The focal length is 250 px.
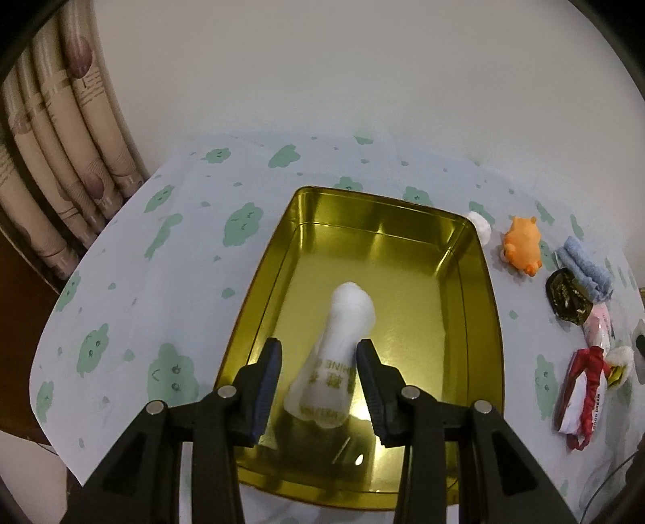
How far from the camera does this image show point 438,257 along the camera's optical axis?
23.6cm

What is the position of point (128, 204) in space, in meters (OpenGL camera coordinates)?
(-0.312, 0.120, -0.308)

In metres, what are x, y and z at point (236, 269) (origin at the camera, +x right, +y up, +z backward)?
(-0.079, 0.008, -0.233)

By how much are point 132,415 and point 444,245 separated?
0.338 meters

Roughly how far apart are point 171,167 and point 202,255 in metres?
0.261

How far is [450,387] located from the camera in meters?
0.164

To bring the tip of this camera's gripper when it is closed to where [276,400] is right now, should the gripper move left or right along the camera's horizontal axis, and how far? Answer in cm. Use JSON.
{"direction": "left", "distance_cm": 3.0}

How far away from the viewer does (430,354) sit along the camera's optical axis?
18.2 centimetres

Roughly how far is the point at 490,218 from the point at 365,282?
22.4 cm

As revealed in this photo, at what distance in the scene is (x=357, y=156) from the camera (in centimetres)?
34.7

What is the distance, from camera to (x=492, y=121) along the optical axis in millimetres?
277

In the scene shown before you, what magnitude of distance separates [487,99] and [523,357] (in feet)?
1.248

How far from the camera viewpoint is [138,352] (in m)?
0.172

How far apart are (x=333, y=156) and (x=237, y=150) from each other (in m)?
0.171

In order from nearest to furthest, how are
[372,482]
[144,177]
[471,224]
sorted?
[372,482] → [471,224] → [144,177]

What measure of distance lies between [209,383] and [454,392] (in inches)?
7.62

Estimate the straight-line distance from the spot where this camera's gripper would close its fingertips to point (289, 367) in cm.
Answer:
6.2

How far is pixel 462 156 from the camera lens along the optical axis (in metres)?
0.353

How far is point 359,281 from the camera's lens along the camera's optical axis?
0.221m

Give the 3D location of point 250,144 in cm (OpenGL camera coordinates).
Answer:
(-12.1, 23.5, -38.3)

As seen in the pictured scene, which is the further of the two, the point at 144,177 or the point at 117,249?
the point at 144,177

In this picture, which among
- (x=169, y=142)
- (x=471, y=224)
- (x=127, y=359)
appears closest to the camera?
(x=127, y=359)

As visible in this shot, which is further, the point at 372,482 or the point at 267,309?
the point at 267,309

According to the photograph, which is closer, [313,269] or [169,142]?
[313,269]

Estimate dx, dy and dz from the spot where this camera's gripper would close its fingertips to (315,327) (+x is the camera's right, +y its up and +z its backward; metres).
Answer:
(-0.002, -0.006, -0.067)

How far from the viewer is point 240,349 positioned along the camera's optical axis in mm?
148

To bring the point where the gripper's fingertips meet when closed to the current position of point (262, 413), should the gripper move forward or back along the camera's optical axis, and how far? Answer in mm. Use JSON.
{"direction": "back", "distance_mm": 55}
